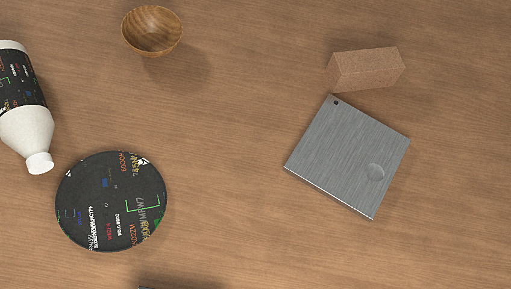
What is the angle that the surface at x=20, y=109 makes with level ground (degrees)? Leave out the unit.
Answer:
4
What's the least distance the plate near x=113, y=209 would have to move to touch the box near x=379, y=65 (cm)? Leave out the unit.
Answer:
29.4
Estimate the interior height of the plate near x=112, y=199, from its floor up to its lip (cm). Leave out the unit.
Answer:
0.8
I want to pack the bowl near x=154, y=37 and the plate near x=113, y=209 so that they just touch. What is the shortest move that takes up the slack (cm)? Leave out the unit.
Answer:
14.6
